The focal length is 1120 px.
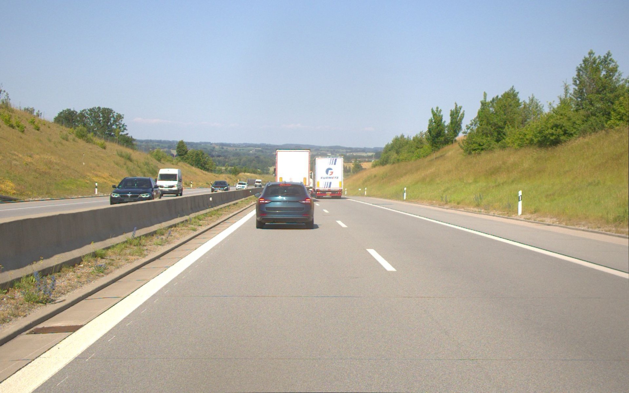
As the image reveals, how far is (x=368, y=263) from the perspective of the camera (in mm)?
20121

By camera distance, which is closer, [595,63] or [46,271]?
[46,271]

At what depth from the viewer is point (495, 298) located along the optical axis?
14.5 metres

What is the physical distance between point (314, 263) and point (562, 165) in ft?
150

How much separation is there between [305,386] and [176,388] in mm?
954

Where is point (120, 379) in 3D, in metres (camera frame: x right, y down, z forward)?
(-1.46, 1.41, 8.55)

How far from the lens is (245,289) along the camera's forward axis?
1541cm

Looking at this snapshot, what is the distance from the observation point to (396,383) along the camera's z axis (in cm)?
842

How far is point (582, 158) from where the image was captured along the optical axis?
62.2m

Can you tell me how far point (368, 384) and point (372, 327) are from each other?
3.22m

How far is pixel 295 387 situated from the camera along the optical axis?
8.20 metres

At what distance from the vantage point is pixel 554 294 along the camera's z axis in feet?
49.5

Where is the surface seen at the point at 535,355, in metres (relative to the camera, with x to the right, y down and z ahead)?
(1.96, 1.42, 9.85)

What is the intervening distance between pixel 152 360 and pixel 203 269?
30.6 feet

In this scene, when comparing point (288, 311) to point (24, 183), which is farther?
point (24, 183)

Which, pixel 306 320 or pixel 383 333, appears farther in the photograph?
pixel 306 320

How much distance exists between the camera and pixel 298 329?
1139cm

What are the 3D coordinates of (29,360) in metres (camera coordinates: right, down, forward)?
(-2.39, 1.41, 9.49)

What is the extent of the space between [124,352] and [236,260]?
10.9 metres

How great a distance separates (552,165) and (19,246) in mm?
53675

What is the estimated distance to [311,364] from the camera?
9.31m

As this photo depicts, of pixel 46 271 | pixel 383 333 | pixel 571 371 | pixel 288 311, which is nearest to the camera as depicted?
pixel 571 371

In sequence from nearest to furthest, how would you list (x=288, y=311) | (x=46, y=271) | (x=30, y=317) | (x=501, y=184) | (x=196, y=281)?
(x=30, y=317) < (x=288, y=311) < (x=46, y=271) < (x=196, y=281) < (x=501, y=184)
